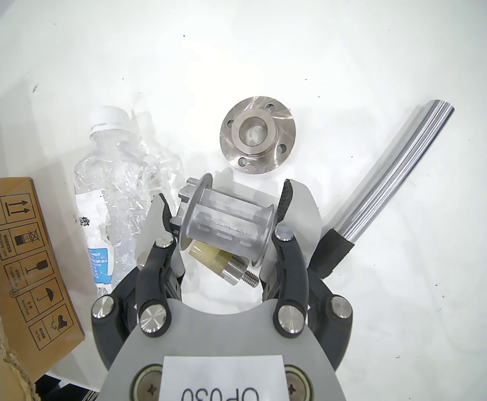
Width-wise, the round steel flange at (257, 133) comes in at 53 millimeters.
